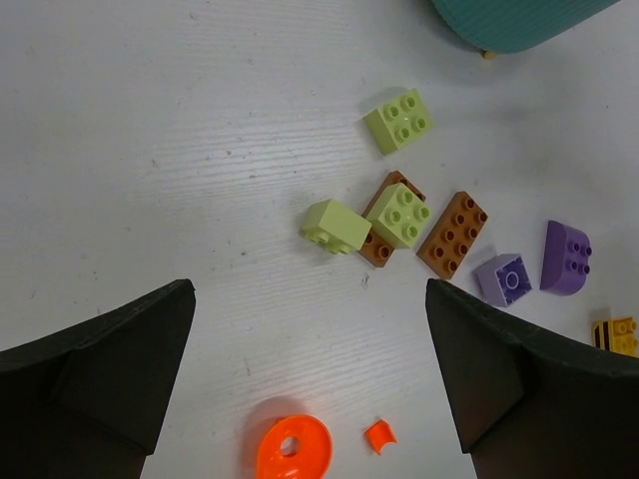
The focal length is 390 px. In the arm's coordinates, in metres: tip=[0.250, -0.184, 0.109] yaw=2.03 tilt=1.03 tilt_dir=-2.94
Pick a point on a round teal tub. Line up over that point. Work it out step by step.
Round teal tub: pixel (497, 25)
Spot straight below the gripper: (251, 285)
Error right in the picture ~ 0.161 m
Error up in the picture ~ 0.178 m
Picture right, in the arm's axes = (cos(yaw), sin(yaw)) = (cos(2.03), sin(2.03)) = (-0.443, 0.896)
Picture up, in the arm's axes = (-sin(yaw), cos(yaw)) = (-0.896, -0.443)
Move = error right * picture right + error up * picture up = 0.161 * (-0.443, 0.896) + 0.178 * (-0.896, -0.443) = (-0.231, 0.065) m
Goal = tip + move = (0.250, -0.184) + (-0.231, 0.065) = (0.019, -0.119) m
Length of the move = sqrt((-0.231)**2 + 0.065**2) = 0.240 m
Already lined up (within 0.02 m)? 0.240 >= 0.02, so no
